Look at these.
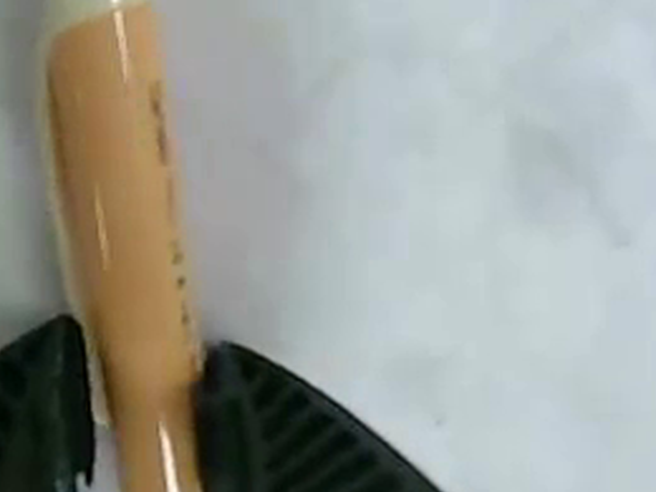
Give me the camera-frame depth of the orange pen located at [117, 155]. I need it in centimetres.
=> 10.9 centimetres
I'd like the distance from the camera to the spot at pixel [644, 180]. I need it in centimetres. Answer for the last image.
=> 12.1 centimetres
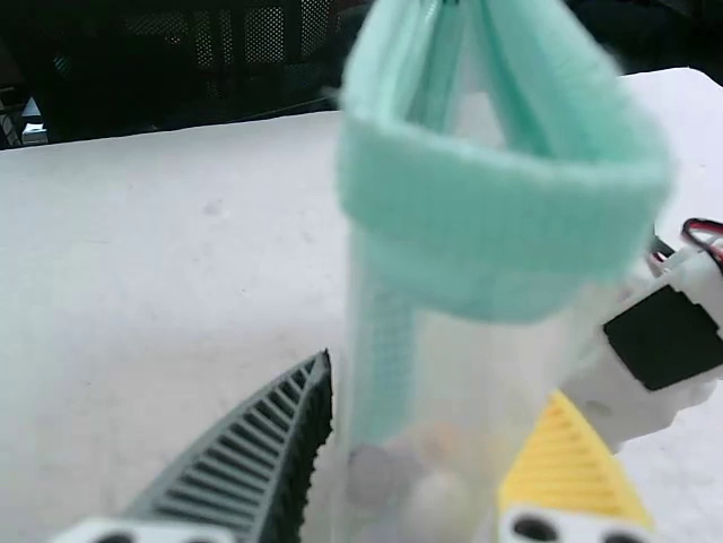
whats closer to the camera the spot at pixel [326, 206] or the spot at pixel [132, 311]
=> the spot at pixel [132, 311]
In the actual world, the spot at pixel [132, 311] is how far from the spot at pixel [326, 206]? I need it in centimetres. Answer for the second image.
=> 15.6 centimetres
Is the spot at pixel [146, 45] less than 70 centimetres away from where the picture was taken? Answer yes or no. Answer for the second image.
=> yes
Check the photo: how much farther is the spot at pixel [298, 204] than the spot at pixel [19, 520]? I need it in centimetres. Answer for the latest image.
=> 16.8 centimetres
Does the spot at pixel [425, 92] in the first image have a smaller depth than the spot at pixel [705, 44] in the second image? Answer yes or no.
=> yes
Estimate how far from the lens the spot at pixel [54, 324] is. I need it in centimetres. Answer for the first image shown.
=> 11.6 centimetres
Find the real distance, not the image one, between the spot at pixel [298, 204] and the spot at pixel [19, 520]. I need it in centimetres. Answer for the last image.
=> 25.2 centimetres
